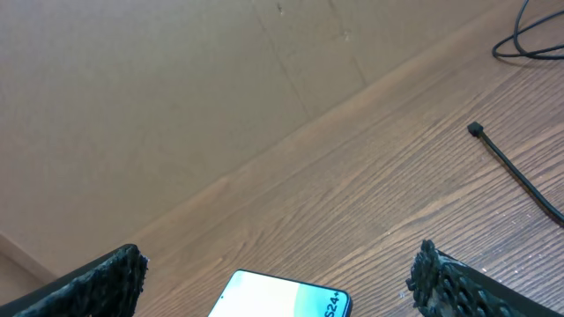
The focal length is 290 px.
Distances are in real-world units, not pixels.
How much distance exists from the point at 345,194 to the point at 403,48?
0.425 m

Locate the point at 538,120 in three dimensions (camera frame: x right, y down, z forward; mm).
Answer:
(286, -43, 317)

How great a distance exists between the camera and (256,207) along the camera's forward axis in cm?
47.0

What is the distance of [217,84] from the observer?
57.5 cm

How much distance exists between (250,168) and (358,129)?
0.766ft

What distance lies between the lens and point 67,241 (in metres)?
0.620

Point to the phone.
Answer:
[282, 298]

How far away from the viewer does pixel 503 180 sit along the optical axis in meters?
0.279

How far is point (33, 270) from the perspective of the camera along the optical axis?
0.630 meters

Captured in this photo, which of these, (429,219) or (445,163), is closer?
(429,219)

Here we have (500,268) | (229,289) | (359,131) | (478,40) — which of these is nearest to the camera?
(500,268)

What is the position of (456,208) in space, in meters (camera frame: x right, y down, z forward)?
(0.172, 0.049, 0.282)

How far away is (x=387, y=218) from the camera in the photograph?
31.5 cm

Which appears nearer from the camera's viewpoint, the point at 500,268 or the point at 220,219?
the point at 500,268

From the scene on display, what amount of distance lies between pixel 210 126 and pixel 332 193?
32.0cm

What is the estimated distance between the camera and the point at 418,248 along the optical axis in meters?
0.268

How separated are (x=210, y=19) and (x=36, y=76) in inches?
12.77

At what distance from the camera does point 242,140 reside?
624 mm
